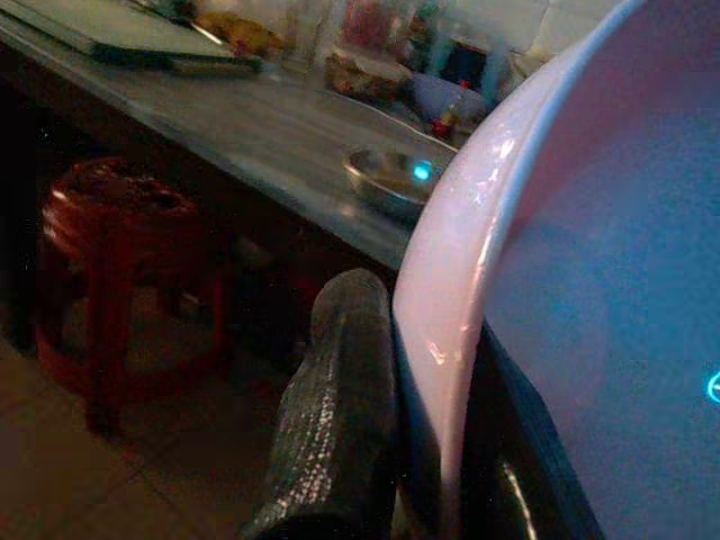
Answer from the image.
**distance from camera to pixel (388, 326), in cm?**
7 cm

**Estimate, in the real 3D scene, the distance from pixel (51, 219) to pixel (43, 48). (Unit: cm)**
32 cm

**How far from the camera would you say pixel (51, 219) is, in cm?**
75 cm

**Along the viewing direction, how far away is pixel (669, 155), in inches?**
4 in

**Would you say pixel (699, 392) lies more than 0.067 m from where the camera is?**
Yes

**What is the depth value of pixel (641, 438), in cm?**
14 cm

